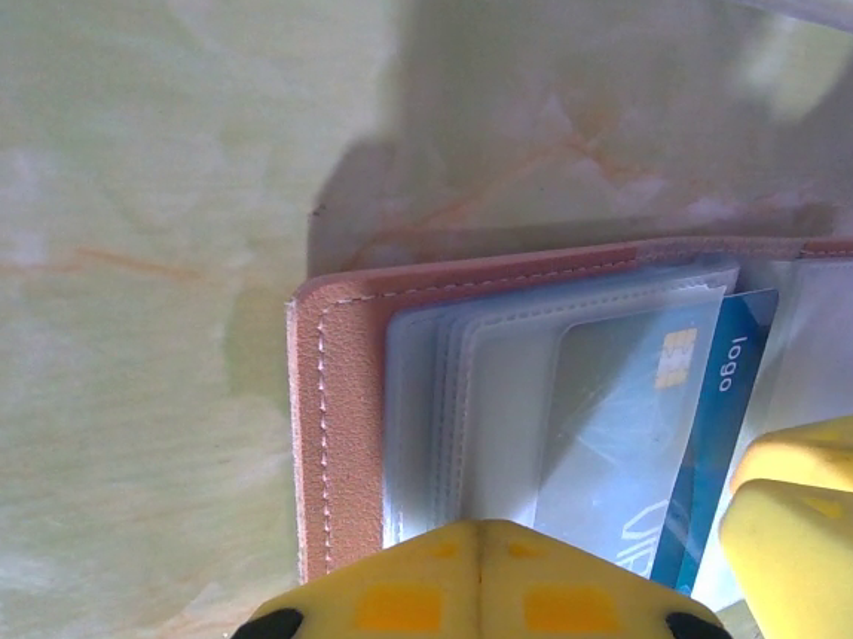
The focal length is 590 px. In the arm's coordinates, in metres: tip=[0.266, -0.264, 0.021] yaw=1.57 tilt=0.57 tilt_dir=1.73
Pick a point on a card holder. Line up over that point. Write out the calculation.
Card holder: at (341, 314)
Going straight down, the gripper lands at: (480, 514)
Gap right in the image ≈ -0.018 m
Gap up in the image ≈ 0.038 m
Image right, in the arm's axes = (cos(yaw), sin(yaw)) = (cos(1.57), sin(1.57)) = (0.001, 1.000)
Image up, in the arm's axes = (-sin(yaw), cos(yaw)) = (-1.000, 0.001)
Move = gap right × image right + gap up × image up = -0.018 × (0.001, 1.000) + 0.038 × (-1.000, 0.001) = (-0.038, -0.018) m
New position = tip + move = (0.266, -0.264) + (-0.038, -0.018) = (0.228, -0.282) m
Length of the move = √((-0.038)² + (-0.018)²) = 0.042 m
Lined up before the move (within 0.02 m)? 0.042 ≥ 0.02, so no
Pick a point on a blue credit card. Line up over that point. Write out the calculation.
Blue credit card: at (746, 317)
Going straight down, the gripper lands at: (480, 514)
Gap right in the image ≈ 0.055 m
Gap up in the image ≈ 0.025 m
Image right, in the arm's axes = (cos(yaw), sin(yaw)) = (cos(1.57), sin(1.57)) = (0.001, 1.000)
Image up, in the arm's axes = (-sin(yaw), cos(yaw)) = (-1.000, 0.001)
Move = gap right × image right + gap up × image up = 0.055 × (0.001, 1.000) + 0.025 × (-1.000, 0.001) = (-0.025, 0.055) m
New position = tip + move = (0.266, -0.264) + (-0.025, 0.055) = (0.241, -0.209) m
Length of the move = √((-0.025)² + 0.055²) = 0.060 m
Lined up before the move (within 0.02 m)? 0.060 ≥ 0.02, so no
